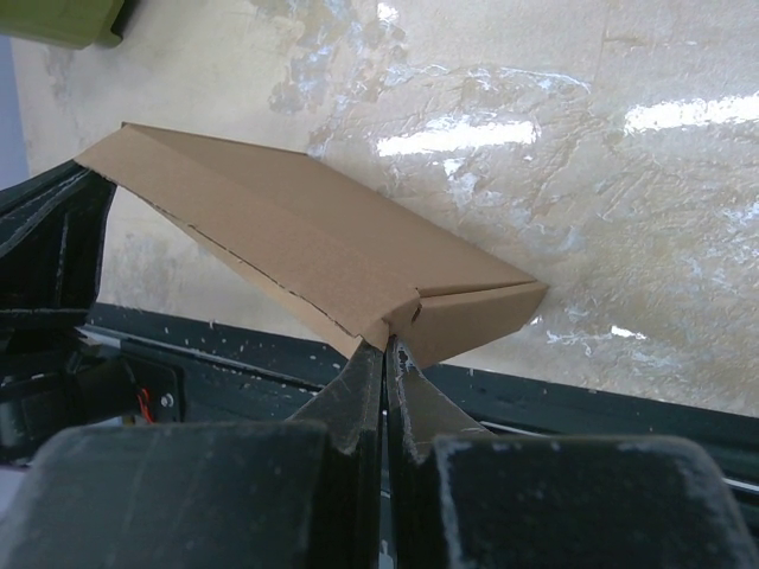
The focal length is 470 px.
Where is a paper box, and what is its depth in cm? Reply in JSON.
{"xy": [298, 227], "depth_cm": 17.8}
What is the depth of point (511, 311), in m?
0.23
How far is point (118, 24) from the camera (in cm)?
46.3
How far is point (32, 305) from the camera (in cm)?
21.9
